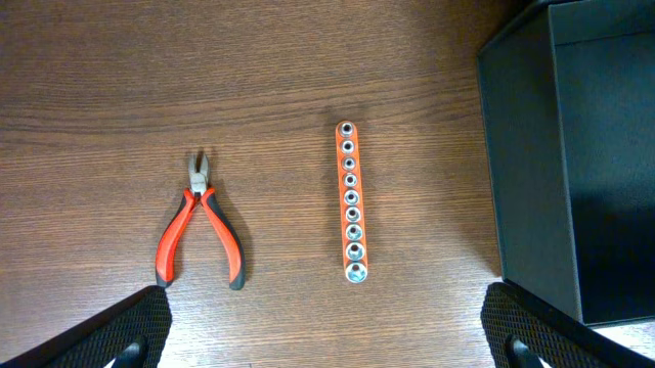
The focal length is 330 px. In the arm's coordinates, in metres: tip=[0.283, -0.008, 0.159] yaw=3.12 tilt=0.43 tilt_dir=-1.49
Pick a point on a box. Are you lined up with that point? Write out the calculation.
Box: pixel (567, 61)
Where the gripper would land: (336, 221)
Gap right in the image ≈ 0.175 m
Gap up in the image ≈ 0.124 m
Image right, in the arm's axes = (cos(yaw), sin(yaw)) = (cos(3.12), sin(3.12)) = (-1.000, 0.022)
Image up, in the arm's axes = (-sin(yaw), cos(yaw)) = (-0.022, -1.000)
Move = gap right × image right + gap up × image up = 0.175 × (-1.000, 0.022) + 0.124 × (-0.022, -1.000) = (-0.178, -0.120) m
New position = tip + move = (0.283, -0.008) + (-0.178, -0.120) = (0.105, -0.128) m
Distance to move = √((-0.178)² + (-0.120)²) = 0.215 m
Lined up (within 0.02 m)? 0.215 ≥ 0.02, so no
